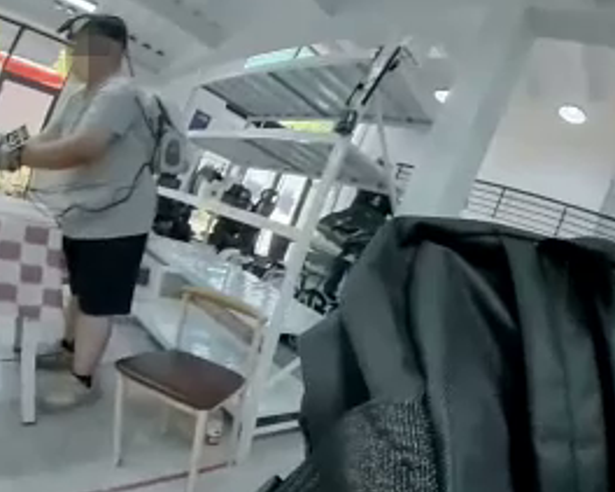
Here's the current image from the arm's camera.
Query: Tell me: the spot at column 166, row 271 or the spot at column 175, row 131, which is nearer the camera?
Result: the spot at column 175, row 131
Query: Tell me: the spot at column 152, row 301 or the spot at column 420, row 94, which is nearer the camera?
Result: the spot at column 420, row 94
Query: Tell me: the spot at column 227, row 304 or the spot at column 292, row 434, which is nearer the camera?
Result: the spot at column 227, row 304
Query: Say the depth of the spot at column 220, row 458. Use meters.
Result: 1.43 m
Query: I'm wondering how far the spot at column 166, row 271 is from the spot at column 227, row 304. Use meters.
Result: 2.05 m
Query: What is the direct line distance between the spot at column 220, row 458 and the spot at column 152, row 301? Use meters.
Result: 1.89 m
